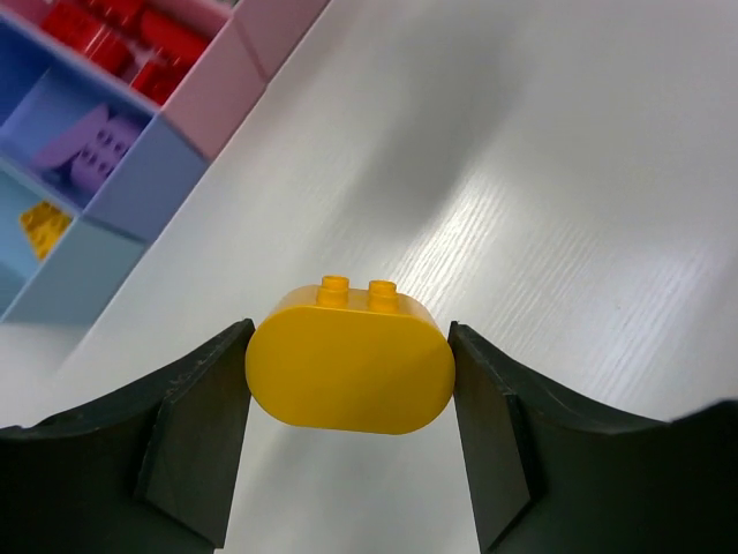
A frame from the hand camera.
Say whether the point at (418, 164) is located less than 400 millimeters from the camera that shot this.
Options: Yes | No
Yes
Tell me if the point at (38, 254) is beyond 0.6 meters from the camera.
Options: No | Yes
No
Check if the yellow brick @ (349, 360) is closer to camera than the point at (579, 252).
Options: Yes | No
Yes
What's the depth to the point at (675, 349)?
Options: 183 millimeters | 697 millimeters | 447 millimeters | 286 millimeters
286 millimeters
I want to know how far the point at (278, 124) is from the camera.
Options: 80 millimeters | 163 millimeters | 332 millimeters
332 millimeters
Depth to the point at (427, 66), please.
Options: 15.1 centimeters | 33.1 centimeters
33.1 centimeters
